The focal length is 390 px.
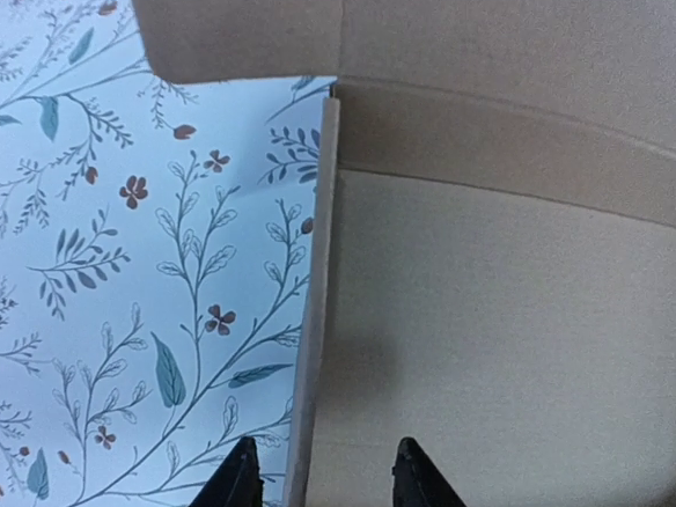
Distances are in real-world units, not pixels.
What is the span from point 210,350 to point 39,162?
153 millimetres

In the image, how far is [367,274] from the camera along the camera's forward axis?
171 mm

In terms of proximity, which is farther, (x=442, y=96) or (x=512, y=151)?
(x=512, y=151)

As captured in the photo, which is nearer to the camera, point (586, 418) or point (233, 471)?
point (233, 471)

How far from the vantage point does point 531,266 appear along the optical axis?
0.173 m

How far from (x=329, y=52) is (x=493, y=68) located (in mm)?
52

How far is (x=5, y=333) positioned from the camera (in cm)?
16.3

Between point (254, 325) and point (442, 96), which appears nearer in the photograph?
point (442, 96)

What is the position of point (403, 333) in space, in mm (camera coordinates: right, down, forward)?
(28, 35, 167)

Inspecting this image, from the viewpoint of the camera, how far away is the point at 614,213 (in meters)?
0.179

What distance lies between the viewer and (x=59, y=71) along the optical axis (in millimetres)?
193

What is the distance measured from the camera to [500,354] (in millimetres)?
166

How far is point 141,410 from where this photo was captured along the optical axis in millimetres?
159

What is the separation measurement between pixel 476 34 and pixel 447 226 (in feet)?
0.308

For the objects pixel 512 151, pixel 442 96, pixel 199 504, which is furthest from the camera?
pixel 512 151

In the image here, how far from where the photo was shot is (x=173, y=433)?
0.158 m

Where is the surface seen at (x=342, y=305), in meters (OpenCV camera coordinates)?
(0.002, 0.022, 0.169)

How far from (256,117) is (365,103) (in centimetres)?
7.5

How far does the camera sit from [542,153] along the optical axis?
0.145m

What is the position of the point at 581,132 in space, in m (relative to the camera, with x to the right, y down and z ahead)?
(0.095, -0.047, 0.129)

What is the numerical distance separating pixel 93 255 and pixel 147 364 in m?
0.062

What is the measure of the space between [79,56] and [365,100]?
0.202 m

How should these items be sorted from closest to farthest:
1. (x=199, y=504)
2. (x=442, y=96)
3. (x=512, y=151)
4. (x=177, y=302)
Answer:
(x=199, y=504), (x=442, y=96), (x=512, y=151), (x=177, y=302)
